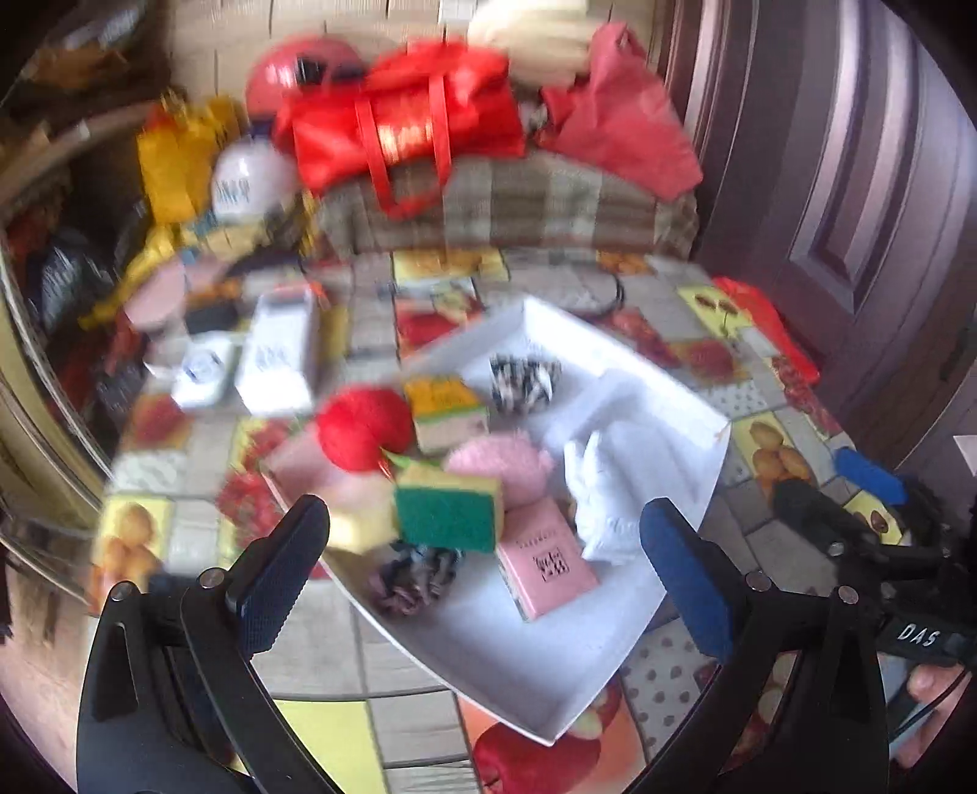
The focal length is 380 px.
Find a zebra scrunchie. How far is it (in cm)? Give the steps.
Location: (526, 375)
Edge pixels: (492, 384), (555, 388)
Span in the image = sqrt((555 - 492)**2 + (388 - 384)**2) = 63 px
True span ~ 5.3 cm
Depth = focal length * true span / span in the image = 380 * 5.3 / 63 = 32.0 cm
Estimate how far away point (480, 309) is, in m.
0.445
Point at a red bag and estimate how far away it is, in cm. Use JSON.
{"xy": [403, 128], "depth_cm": 45.3}
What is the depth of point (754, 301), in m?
0.688
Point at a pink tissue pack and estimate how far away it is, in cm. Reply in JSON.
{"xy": [547, 565], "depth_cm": 21.1}
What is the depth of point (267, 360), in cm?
30.2
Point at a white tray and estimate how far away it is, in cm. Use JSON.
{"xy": [538, 684], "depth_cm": 18.2}
